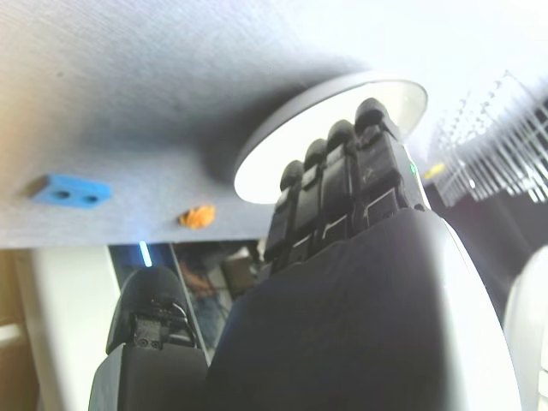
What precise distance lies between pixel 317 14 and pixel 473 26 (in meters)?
0.156

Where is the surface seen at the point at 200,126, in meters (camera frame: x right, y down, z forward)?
(-0.064, -0.064, 0.195)

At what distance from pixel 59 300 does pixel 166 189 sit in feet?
1.312

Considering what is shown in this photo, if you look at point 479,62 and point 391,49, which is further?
point 479,62

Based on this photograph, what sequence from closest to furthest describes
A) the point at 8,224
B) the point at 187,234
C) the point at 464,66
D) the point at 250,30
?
1. the point at 250,30
2. the point at 8,224
3. the point at 464,66
4. the point at 187,234

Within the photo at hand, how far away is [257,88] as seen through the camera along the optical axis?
18.4cm

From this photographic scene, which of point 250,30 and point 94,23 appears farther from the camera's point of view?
point 250,30

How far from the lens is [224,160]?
0.252 meters

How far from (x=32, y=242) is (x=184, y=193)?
0.433ft

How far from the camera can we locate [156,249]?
0.620 m

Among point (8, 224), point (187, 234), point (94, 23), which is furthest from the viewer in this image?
point (187, 234)

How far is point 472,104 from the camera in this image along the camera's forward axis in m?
0.378

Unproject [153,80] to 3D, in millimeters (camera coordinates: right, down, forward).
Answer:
(-72, -72, 145)

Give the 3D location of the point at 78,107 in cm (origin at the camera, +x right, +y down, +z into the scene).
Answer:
(-10.8, -5.6, 14.0)

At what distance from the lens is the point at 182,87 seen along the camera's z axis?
158 millimetres

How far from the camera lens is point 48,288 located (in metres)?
0.482

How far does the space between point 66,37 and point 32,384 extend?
2.418 feet

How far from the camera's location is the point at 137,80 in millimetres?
141

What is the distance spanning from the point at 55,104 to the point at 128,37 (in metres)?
0.051

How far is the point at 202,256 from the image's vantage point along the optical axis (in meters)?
1.567

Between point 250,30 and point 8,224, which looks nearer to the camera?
point 250,30

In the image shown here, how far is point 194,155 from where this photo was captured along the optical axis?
0.742 feet

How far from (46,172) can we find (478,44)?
352 millimetres
